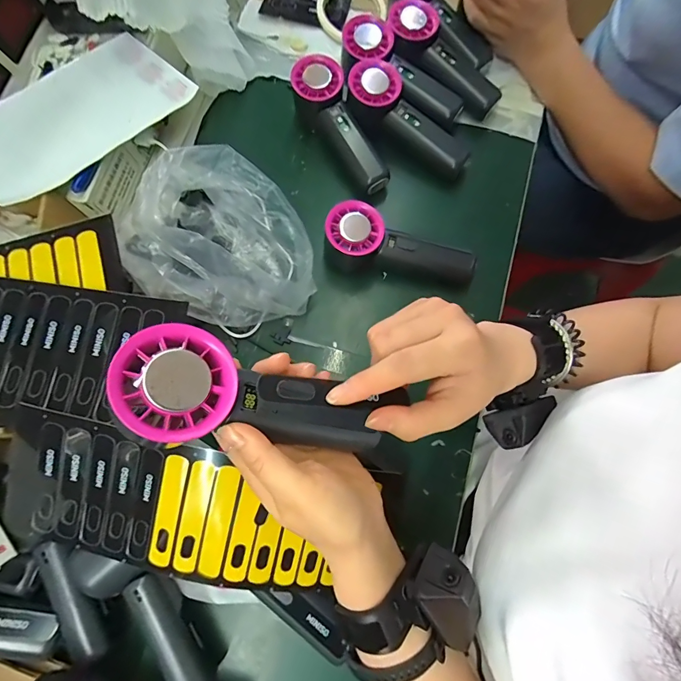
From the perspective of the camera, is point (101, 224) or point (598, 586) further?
point (101, 224)

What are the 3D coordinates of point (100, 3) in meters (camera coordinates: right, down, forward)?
(-0.221, -0.310, 0.355)

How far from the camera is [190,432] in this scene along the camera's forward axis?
18.3 centimetres

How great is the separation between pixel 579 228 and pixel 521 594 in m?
0.61

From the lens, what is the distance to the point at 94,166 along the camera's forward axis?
38.1 cm

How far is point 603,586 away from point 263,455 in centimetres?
17.7

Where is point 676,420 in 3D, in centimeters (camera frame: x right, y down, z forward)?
(18.1, 4.3, 20.5)

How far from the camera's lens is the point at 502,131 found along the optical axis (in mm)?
467

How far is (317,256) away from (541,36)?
34.8 centimetres

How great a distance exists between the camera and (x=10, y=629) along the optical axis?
0.31m

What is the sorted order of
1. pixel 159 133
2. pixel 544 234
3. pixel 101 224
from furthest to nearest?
pixel 544 234
pixel 159 133
pixel 101 224

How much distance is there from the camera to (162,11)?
0.39 m

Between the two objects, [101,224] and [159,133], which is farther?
[159,133]

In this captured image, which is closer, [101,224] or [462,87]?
[101,224]

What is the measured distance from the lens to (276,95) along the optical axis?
1.544ft

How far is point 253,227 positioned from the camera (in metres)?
0.39

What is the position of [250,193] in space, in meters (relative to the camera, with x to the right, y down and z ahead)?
(-0.089, -0.145, 0.381)

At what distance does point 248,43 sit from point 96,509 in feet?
1.79

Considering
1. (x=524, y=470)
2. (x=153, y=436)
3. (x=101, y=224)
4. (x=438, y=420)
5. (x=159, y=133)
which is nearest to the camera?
(x=153, y=436)

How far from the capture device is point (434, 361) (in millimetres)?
202

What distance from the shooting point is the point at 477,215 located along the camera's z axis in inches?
17.98

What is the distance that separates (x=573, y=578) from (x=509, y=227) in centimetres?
36.5

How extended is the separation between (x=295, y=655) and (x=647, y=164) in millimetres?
605
